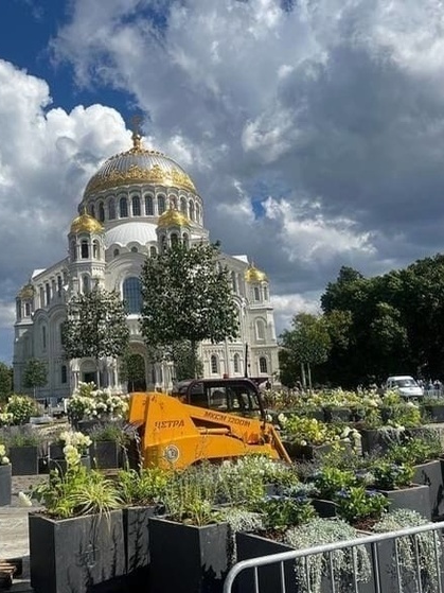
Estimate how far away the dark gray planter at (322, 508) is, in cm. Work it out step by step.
Edge pixels: (311, 504), (335, 504)
Real size ≈ 21.1 cm
Size in pixels = 335 - 311 = 24 px
Focal length ≈ 620 px
Depth = focal length · real size / size in pixels = 620 · 21.1 / 24 = 545.1 cm
